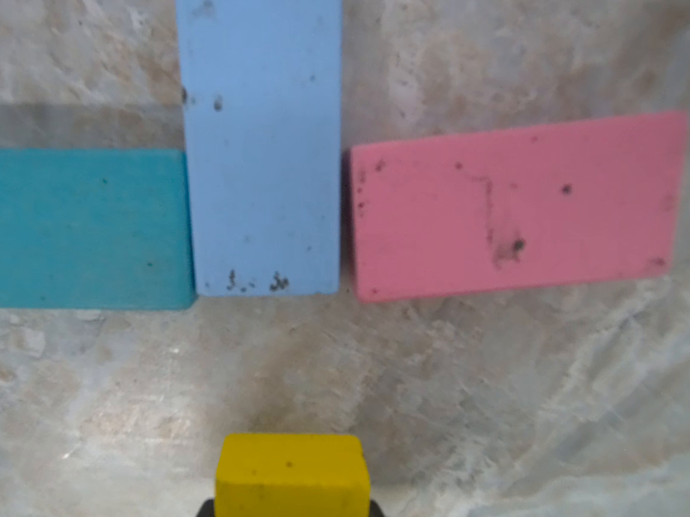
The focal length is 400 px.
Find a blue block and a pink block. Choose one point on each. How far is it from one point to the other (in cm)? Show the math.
Blue block: at (261, 120), depth ≈ 7.5 cm
Pink block: at (516, 207), depth ≈ 7.7 cm
Difference in the image plane ≈ 5.1 cm
Depth difference = 7.7 - 7.5 = 0.2 cm
Total distance = √(difference in the image plane² + depth difference²) = √(5.1² + 0.2²) = 5.1 cm
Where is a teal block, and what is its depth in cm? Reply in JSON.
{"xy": [36, 228], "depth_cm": 7.9}
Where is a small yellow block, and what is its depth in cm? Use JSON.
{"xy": [291, 474], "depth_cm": 7.8}
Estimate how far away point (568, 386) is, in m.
0.101
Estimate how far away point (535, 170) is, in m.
0.075
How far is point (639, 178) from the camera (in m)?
0.075
